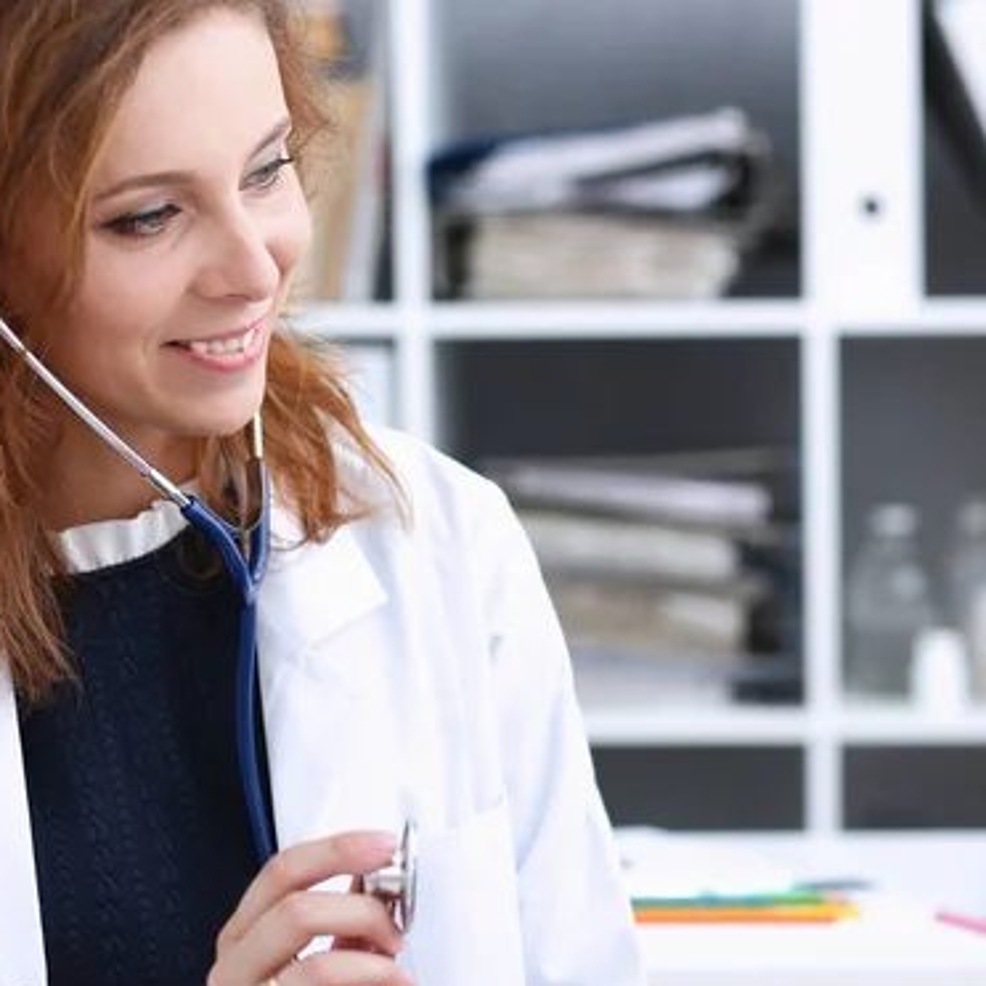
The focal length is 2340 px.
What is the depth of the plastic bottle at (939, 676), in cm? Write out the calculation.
Opposite edges: (939, 627), (939, 713)
Real size ≈ 9.8 cm
Size in pixels = 713 - 627 = 86 px
Depth = focal length × real size / size in pixels = 2340 × 9.8 / 86 = 266.7 cm
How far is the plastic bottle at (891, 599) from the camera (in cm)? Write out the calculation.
Opposite edges: (891, 503), (891, 694)
Real size ≈ 22.4 cm
Size in pixels = 694 - 503 = 191 px
Depth = focal length × real size / size in pixels = 2340 × 22.4 / 191 = 274.4 cm
